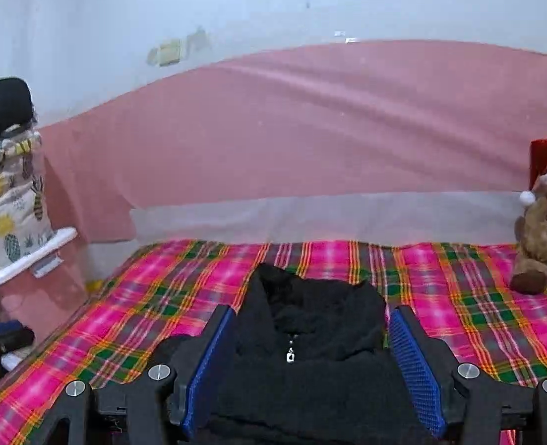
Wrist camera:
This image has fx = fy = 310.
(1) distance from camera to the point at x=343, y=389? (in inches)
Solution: The camera is 15.4 inches from the point at x=343, y=389.
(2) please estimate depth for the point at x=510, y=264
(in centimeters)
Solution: I'd estimate 67.3 centimeters.
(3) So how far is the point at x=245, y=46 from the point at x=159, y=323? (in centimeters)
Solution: Around 81.4 centimeters, point to point.
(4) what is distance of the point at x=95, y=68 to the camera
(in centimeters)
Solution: 99.9 centimeters.
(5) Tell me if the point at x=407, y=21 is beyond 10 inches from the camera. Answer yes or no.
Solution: Yes.
